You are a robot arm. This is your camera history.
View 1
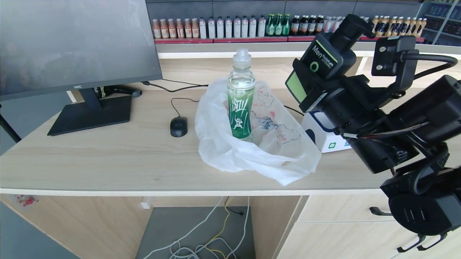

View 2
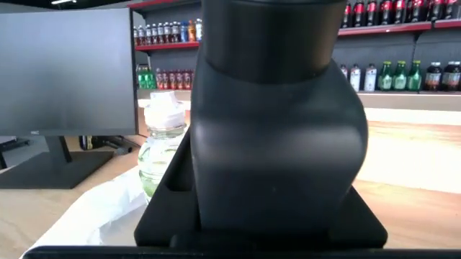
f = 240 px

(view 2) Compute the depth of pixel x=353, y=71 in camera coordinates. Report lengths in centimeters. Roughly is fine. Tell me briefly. 164 cm.
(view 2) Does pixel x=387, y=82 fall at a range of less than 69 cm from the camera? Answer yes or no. No.
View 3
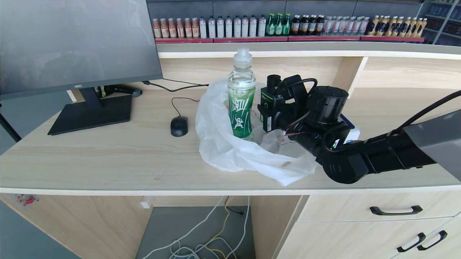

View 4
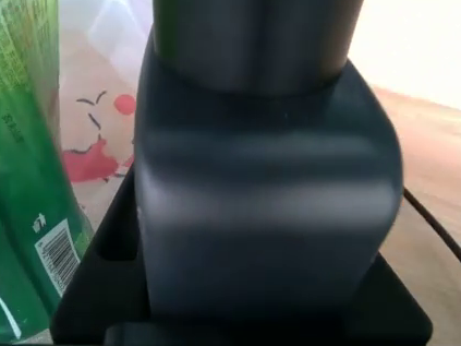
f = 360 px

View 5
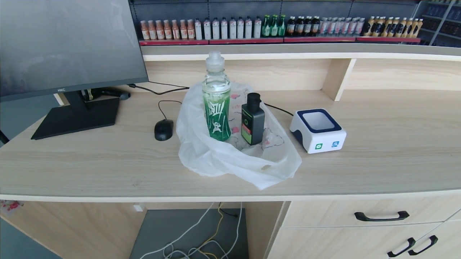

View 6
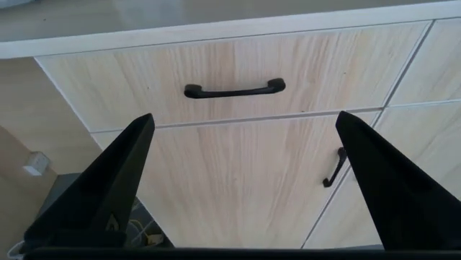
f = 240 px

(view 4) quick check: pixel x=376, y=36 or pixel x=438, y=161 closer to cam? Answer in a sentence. The closer one is pixel x=438, y=161.
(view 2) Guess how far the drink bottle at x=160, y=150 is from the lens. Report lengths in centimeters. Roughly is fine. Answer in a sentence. The drink bottle at x=160, y=150 sits about 20 cm away.
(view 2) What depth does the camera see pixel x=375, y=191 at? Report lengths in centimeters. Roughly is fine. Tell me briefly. 45 cm from the camera.
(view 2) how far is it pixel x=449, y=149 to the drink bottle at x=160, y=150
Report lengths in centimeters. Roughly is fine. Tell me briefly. Approximately 50 cm.
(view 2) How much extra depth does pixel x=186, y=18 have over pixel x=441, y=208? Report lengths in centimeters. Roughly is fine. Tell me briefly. 156 cm.
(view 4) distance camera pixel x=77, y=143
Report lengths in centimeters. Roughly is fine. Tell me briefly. Somewhere near 24 cm.
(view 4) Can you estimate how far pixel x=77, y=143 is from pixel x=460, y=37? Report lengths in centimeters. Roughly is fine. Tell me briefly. ~34 cm
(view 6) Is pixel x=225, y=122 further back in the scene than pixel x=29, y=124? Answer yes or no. No.
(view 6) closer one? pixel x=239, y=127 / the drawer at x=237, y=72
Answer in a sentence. Pretty sure it's the drawer at x=237, y=72.
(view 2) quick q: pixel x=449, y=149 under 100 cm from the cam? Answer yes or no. Yes.
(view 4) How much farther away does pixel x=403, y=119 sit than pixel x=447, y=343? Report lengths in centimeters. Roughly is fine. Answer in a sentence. It's 15 cm farther away.
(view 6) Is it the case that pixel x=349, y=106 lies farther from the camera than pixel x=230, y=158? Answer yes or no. No.
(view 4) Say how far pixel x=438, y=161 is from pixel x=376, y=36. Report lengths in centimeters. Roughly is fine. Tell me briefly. 14 cm or so.
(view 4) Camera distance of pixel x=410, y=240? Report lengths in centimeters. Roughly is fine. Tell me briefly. Around 24 cm.
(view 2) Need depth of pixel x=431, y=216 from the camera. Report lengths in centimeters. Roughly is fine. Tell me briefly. 38 cm from the camera.
